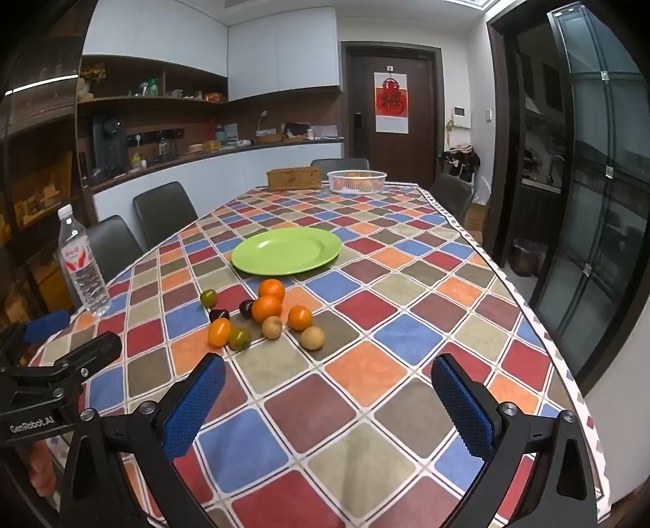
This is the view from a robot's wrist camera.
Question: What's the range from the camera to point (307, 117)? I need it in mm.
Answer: 2014

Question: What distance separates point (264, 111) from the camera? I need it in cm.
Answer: 198.6

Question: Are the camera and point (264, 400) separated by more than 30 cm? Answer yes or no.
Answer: no

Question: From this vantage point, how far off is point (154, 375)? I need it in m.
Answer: 0.238

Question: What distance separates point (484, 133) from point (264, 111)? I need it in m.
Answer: 2.045

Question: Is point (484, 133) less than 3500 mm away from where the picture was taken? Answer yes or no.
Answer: yes

